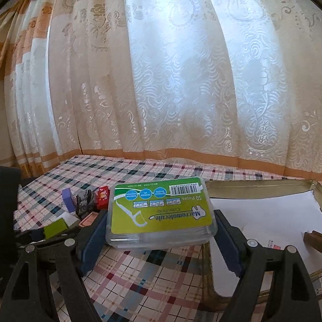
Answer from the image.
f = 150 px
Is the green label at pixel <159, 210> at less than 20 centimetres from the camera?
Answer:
Yes
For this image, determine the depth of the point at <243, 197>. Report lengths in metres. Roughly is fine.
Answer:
Approximately 0.25 metres
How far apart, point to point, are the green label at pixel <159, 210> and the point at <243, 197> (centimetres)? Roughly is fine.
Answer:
Approximately 22 centimetres
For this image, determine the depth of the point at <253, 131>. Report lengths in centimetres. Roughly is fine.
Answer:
Approximately 33 centimetres
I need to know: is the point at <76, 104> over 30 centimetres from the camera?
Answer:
Yes
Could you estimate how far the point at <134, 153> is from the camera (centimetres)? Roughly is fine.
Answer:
Approximately 50 centimetres
